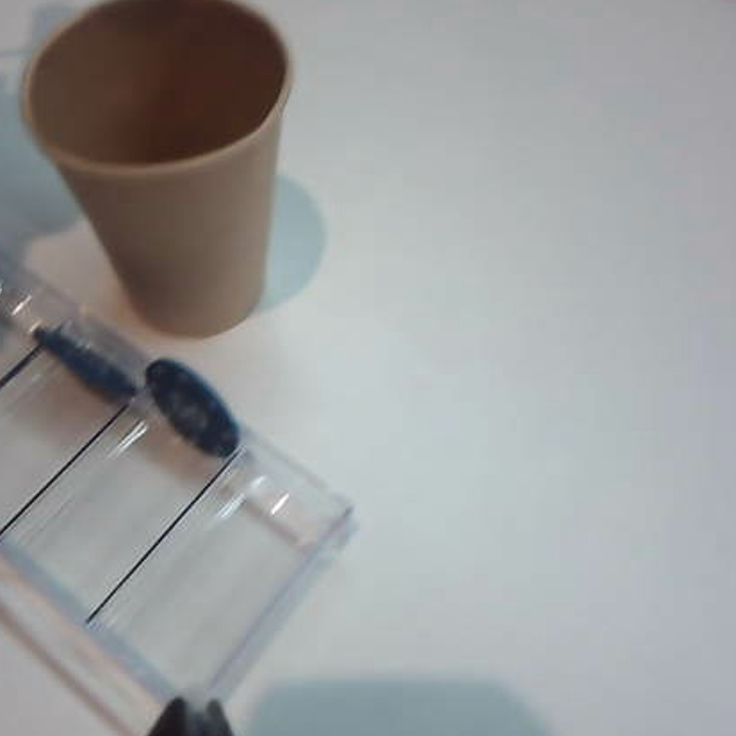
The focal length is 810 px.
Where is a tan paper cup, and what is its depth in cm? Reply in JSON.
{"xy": [155, 95], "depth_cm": 27.1}
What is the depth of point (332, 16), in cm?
37.3
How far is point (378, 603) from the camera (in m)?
0.245
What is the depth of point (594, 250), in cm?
30.4
